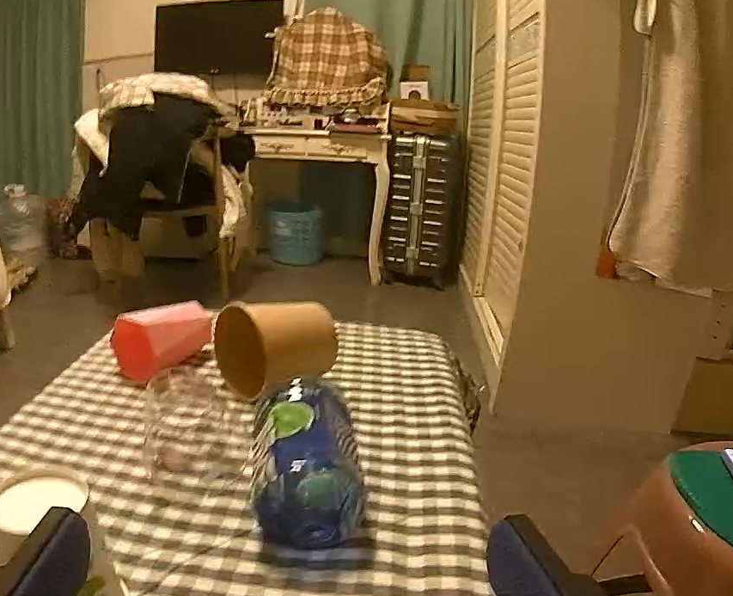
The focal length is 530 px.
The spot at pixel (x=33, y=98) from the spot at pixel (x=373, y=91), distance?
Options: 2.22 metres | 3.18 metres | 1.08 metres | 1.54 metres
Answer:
2.22 metres
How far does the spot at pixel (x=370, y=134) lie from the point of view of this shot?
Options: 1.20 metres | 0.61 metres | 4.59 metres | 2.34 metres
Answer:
2.34 metres
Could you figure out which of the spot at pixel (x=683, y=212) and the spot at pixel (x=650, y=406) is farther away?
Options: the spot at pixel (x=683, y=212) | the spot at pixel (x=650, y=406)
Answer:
the spot at pixel (x=650, y=406)
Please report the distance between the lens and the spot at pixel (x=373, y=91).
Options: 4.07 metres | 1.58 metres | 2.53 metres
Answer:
2.53 metres
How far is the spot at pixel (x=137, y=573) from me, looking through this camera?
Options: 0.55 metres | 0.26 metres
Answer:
0.26 metres
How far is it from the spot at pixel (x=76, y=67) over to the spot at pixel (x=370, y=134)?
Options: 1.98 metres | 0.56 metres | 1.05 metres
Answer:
1.98 metres
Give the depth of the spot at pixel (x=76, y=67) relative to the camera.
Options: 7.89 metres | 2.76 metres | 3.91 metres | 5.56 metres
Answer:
2.76 metres
